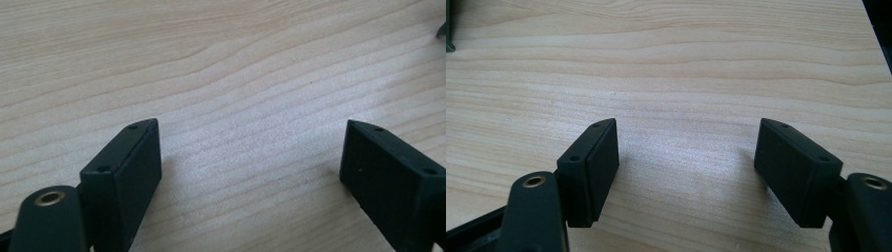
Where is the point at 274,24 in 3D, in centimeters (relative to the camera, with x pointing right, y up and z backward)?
(2.7, 5.2, -14.4)

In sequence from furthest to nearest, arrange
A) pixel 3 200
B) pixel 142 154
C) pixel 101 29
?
pixel 101 29, pixel 3 200, pixel 142 154

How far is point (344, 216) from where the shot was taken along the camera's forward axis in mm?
100

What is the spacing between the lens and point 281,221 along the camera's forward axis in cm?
9.9

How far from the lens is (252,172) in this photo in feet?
0.35

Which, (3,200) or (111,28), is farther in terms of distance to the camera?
(111,28)

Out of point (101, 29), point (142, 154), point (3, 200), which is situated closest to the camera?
point (142, 154)

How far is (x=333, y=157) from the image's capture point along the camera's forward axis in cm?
11.1

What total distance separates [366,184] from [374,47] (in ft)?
0.28

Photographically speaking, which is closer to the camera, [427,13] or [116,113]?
[116,113]

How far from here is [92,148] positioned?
112mm

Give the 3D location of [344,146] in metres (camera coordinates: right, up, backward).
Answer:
(0.040, -0.007, -0.091)

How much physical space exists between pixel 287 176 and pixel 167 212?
4.6 centimetres

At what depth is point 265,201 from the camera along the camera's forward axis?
0.335 feet

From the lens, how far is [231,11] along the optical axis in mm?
149

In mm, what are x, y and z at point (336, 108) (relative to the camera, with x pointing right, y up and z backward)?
(48, 8, -120)

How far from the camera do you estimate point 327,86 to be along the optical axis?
12.6 cm

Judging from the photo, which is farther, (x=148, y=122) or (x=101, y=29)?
(x=101, y=29)

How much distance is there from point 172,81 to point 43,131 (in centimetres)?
5.6

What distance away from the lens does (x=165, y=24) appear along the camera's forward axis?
144mm

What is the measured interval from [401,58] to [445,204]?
0.09 m

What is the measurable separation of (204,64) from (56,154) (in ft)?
0.24

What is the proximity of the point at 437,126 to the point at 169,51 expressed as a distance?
122 mm
